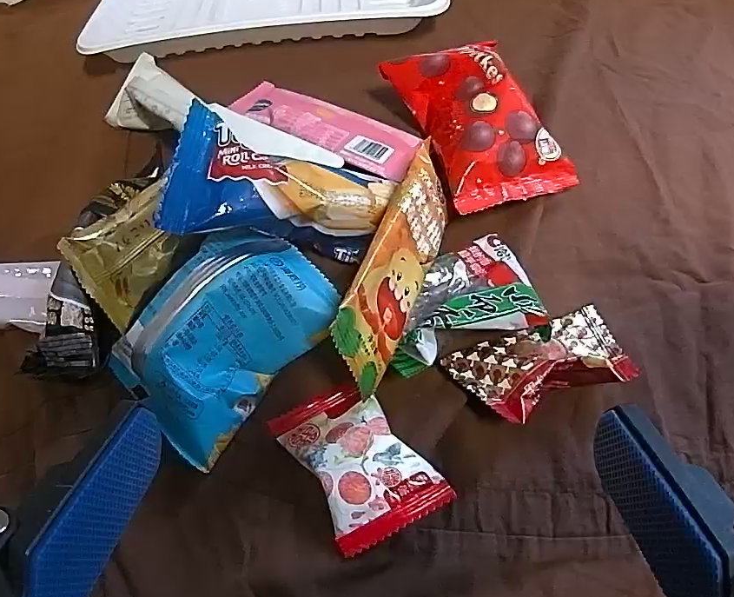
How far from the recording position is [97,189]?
1.138 feet

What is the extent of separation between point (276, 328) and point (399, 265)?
0.213ft

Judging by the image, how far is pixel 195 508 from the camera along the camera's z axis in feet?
0.750

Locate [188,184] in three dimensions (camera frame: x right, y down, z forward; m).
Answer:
(-0.085, -0.053, 0.242)

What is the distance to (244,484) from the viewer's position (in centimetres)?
23.6

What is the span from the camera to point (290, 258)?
0.257m

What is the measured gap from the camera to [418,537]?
8.72 inches

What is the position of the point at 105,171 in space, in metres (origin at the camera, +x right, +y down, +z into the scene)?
(-0.193, -0.091, 0.354)

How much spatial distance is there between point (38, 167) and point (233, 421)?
0.923ft

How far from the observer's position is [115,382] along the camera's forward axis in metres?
0.263

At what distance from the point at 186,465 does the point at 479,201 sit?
212 mm

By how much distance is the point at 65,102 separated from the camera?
0.394 m

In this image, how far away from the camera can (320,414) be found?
24.9 cm

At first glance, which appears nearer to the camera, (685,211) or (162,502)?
(162,502)

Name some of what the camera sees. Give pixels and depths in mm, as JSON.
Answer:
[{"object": "small red-and-white candy", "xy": [363, 469], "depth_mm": 225}, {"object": "orange packet", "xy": [393, 278], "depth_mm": 248}, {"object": "red chocolate-ball bag", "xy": [478, 126], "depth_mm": 303}, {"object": "blue roll-cake pack", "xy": [228, 174], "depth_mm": 247}, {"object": "brown cloth", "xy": [697, 187], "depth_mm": 335}, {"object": "light blue round pack", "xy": [220, 330], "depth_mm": 242}]

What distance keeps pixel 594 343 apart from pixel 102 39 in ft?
1.557

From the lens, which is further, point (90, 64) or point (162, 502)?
point (90, 64)

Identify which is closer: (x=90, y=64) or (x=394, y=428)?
(x=394, y=428)
